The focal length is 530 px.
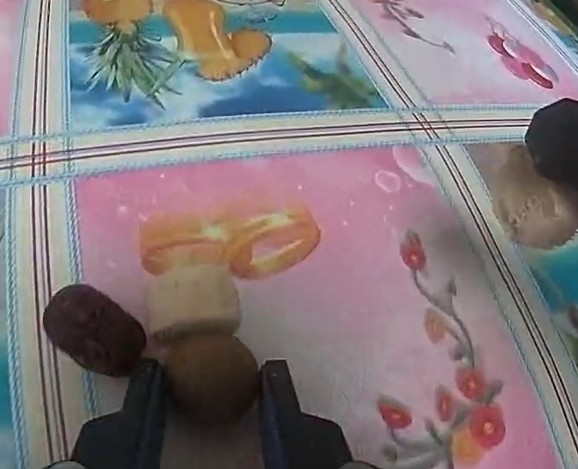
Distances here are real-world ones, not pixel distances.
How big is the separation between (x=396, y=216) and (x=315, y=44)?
0.096 metres

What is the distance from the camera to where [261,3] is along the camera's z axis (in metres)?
0.238

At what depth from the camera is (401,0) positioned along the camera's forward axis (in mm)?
270

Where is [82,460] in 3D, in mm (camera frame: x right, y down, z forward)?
(-33, 38, 77)

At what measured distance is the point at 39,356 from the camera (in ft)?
0.395

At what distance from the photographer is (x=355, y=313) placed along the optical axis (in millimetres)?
148

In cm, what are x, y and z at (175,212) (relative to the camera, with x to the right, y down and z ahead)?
(-3.3, -0.7, 15.5)

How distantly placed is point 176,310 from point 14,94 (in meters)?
0.116

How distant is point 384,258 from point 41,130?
0.394ft

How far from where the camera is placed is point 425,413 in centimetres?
13.4

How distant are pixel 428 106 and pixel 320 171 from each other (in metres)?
0.068

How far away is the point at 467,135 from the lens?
207mm

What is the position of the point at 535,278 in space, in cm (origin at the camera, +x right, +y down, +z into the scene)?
(8.6, 1.5, 17.0)

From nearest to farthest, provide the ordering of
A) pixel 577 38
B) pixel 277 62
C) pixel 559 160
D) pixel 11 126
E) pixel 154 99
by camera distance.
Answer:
1. pixel 559 160
2. pixel 11 126
3. pixel 154 99
4. pixel 277 62
5. pixel 577 38

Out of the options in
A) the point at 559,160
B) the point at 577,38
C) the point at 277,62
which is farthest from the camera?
the point at 577,38

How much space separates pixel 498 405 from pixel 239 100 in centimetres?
13.6

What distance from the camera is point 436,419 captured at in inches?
5.25

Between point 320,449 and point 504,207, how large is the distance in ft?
0.216

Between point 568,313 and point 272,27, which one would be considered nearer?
point 568,313

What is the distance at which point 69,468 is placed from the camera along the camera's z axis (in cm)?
7.2

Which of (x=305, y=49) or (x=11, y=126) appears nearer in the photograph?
(x=11, y=126)

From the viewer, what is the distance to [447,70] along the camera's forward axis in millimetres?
233

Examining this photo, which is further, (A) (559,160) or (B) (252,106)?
(B) (252,106)
